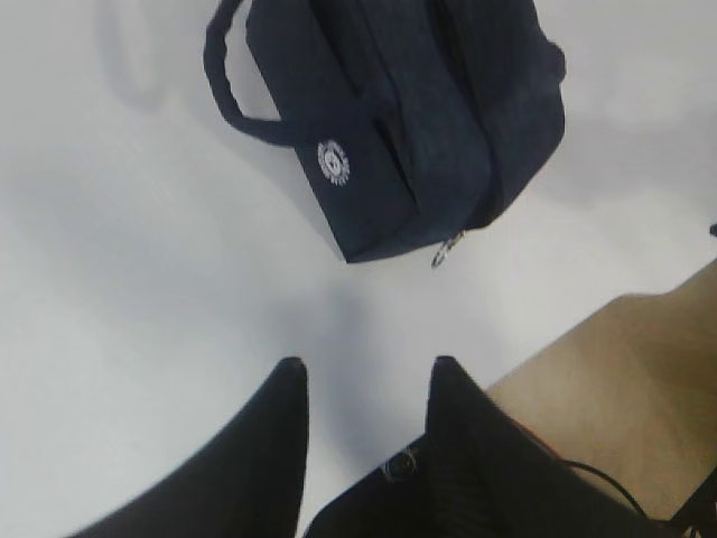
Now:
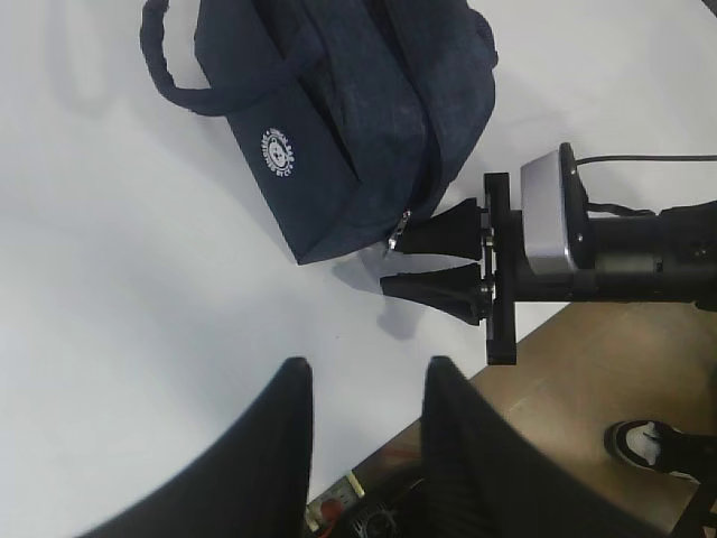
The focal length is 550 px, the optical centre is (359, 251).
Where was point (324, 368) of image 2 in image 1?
[371, 364]
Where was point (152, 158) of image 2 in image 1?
[206, 153]
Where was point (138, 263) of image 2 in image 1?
[197, 262]
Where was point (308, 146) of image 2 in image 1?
[370, 172]
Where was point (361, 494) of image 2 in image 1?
hidden
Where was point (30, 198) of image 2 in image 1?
[92, 197]
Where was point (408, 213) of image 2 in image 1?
[463, 232]
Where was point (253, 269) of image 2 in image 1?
[305, 267]
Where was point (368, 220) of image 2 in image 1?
[423, 239]
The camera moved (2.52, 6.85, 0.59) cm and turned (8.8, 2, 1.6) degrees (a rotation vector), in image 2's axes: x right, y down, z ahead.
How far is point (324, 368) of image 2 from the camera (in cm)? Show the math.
Match in image 1: (371, 364)
Lens distortion: small
Corrected for the turn = (371, 364) rotated by (-8.8, -2, -1.6) degrees = (356, 455)
Shift in y = 455 - 368 = 87 px
Pixels from centre = 455 - 251 = 204 px
Depth = (focal length × move down - pixels from centre × move ahead) / shift = (550 × 6.85 - 204 × 0.59) / 87 = (3767.5 - 120.36) / 87 = 3647.14 / 87 = 41.9 cm
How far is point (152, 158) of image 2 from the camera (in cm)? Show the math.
Match in image 1: (206, 153)
Lens distortion: small
Corrected for the turn = (206, 153) rotated by (-8.8, -2, -1.6) degrees = (186, 242)
Shift in y = 242 - 158 = 84 px
Pixels from centre = 242 - 251 = -9 px
Depth = (focal length × move down - pixels from centre × move ahead) / shift = (550 × 6.85 - (-9) × 0.59) / 84 = (3767.5 - (-5.31)) / 84 = 3772.81 / 84 = 44.9 cm
